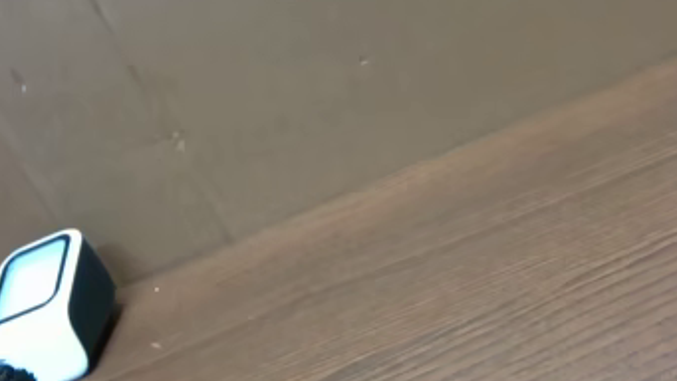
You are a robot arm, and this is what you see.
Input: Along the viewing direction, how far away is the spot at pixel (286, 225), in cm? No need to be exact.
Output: 65 cm
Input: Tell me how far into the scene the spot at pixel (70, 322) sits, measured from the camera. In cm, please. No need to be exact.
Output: 54 cm
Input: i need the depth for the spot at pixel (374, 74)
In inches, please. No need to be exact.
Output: 24 in
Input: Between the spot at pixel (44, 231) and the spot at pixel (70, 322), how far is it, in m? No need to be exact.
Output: 0.16 m
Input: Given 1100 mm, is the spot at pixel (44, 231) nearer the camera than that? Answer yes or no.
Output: Yes
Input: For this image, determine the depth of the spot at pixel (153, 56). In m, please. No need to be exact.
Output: 0.60 m
